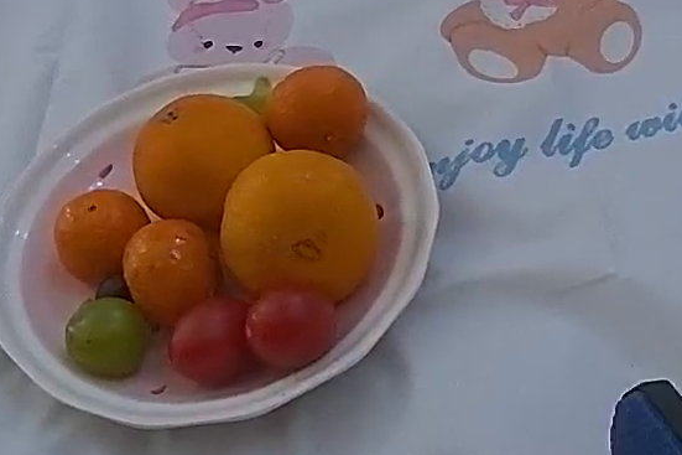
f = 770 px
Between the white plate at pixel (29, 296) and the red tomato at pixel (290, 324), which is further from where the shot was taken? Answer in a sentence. The white plate is further.
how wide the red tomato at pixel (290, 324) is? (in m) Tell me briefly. 0.033 metres wide.
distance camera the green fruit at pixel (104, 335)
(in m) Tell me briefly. 0.290 metres or so.
